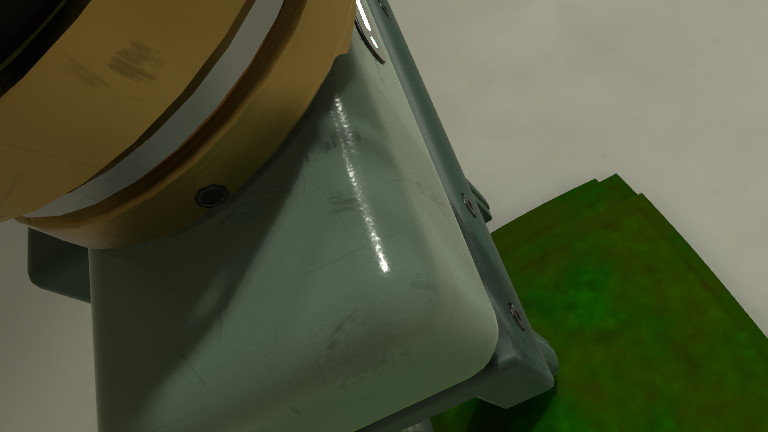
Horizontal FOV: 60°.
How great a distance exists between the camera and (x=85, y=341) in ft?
0.740

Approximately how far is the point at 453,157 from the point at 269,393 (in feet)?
0.205

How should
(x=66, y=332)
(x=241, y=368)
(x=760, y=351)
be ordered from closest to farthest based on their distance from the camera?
(x=241, y=368)
(x=760, y=351)
(x=66, y=332)

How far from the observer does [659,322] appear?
19.3 centimetres

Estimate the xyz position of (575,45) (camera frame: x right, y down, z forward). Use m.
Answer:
(0.075, -0.067, 0.263)

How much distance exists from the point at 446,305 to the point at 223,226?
0.029 metres

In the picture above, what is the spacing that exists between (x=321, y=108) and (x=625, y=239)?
6.01 inches

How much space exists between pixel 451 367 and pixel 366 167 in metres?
0.025

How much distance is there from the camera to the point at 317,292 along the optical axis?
0.230 ft

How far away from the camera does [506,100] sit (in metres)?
0.254

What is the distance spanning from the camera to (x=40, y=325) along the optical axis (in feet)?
0.758

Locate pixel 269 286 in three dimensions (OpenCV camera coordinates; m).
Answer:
(-0.013, 0.008, 0.073)

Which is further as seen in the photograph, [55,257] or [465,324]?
[55,257]

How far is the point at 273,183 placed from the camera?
0.259ft

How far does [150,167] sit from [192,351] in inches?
0.83

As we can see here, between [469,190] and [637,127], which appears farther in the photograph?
[637,127]

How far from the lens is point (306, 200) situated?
75 millimetres

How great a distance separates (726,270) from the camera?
20.7 cm

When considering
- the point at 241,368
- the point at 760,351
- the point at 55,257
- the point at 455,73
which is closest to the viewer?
the point at 241,368

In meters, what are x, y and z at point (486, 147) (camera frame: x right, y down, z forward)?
(0.037, -0.025, 0.244)

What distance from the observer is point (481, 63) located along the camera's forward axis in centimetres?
26.5

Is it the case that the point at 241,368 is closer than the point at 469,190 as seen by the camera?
Yes

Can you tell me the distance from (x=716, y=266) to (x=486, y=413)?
0.087 m
